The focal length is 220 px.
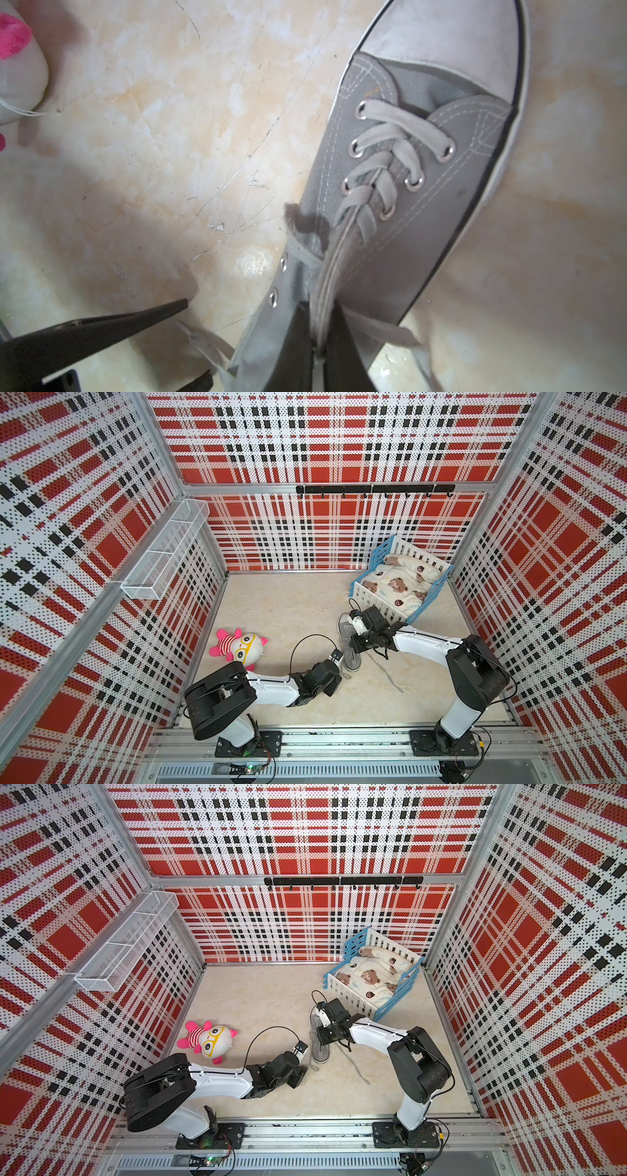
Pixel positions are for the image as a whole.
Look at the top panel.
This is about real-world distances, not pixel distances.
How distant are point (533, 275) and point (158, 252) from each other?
26.1 cm

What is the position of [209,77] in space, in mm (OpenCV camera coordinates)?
(-88, -89, 181)

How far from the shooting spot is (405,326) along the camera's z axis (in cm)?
13.0

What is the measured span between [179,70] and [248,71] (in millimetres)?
72

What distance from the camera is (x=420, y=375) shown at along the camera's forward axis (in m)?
0.127

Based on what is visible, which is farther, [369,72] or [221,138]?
[221,138]

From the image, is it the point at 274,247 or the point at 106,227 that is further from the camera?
the point at 106,227

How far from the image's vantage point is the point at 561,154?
0.366 ft

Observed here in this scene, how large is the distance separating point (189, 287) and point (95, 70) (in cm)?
23.2

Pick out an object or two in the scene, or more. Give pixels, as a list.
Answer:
- tongue [335,255]

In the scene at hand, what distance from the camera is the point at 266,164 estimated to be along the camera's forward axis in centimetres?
16.2

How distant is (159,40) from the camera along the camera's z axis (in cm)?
20.0

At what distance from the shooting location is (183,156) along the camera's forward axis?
0.186m

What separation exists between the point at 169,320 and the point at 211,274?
5.8 centimetres

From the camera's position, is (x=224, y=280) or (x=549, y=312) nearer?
(x=549, y=312)

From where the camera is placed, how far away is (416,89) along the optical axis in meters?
0.108

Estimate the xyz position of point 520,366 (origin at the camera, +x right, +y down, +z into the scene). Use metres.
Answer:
(0.106, 0.084, 0.113)

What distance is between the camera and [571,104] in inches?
4.36
